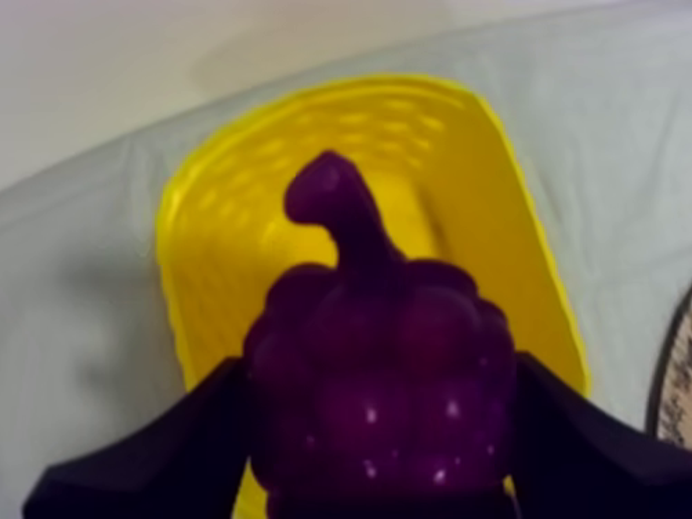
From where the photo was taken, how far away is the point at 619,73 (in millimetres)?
378

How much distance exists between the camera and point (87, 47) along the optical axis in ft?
1.05

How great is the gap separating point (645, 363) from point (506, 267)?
0.15 meters

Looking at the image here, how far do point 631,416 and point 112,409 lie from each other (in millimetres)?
388

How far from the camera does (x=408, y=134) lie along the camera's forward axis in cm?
32.5

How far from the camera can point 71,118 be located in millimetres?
378

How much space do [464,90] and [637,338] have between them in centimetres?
22.2

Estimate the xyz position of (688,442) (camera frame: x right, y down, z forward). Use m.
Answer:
(0.249, 0.134, 0.315)

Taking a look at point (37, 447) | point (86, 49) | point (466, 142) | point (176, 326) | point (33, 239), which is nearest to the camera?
point (176, 326)

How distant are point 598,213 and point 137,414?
376mm

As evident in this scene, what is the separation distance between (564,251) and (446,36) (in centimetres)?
19.4

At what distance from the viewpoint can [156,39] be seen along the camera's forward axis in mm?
335

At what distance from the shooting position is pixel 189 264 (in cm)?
29.1

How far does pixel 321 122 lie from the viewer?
308 millimetres

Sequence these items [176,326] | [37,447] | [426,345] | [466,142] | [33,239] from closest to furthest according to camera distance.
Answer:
[426,345]
[176,326]
[466,142]
[37,447]
[33,239]

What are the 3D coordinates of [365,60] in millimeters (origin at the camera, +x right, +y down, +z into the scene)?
(15, -157, 401)

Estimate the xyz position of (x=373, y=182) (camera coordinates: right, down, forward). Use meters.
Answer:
(0.019, -0.054, 0.376)

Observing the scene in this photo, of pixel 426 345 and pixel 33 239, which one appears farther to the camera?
pixel 33 239

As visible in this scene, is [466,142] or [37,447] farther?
[37,447]

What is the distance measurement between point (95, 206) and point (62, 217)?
3.5 centimetres

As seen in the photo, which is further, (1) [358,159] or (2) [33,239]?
(2) [33,239]

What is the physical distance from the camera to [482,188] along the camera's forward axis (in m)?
0.29

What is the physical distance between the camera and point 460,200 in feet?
1.09
